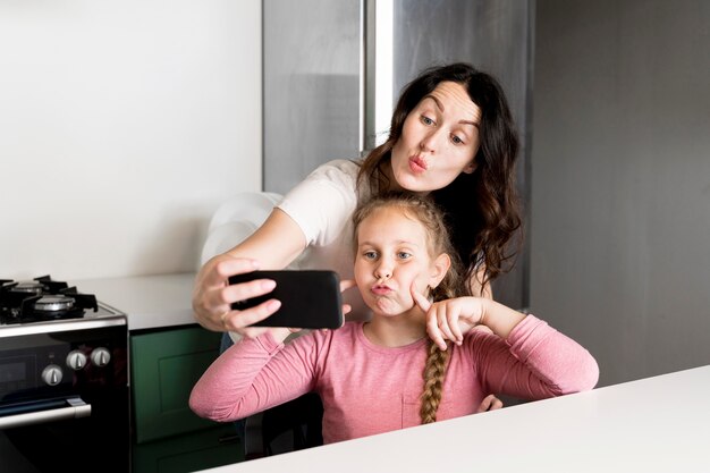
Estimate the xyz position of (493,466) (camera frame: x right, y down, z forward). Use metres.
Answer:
(0.13, 0.21, 0.75)

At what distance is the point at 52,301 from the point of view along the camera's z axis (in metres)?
1.59

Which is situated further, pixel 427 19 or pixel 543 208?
pixel 543 208

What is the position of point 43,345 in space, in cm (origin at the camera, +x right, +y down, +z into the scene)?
(-59, 21, 154)

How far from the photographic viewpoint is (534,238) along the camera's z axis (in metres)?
3.29

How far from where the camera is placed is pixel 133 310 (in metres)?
1.68

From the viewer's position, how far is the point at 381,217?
133 centimetres

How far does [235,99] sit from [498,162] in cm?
109

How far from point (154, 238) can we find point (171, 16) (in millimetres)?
603

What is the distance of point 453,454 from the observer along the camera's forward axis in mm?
779

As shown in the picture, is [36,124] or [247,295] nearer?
[247,295]

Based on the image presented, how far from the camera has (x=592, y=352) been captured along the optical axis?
3.03m

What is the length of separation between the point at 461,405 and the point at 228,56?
1.37 m

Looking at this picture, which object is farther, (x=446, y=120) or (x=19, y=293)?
(x=19, y=293)

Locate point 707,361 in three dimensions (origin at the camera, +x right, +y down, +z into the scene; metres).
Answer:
(1.13, 0.40, 2.61)

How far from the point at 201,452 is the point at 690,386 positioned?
1130 mm

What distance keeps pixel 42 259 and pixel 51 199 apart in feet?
0.51

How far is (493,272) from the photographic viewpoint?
1513 millimetres

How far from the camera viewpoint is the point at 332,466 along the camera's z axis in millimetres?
740

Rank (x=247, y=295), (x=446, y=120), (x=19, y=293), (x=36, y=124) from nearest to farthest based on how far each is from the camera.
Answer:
(x=247, y=295), (x=446, y=120), (x=19, y=293), (x=36, y=124)

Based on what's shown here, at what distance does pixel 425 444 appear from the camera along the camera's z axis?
31.6 inches

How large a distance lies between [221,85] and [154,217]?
0.42 metres

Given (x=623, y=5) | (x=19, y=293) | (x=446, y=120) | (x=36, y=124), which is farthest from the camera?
(x=623, y=5)
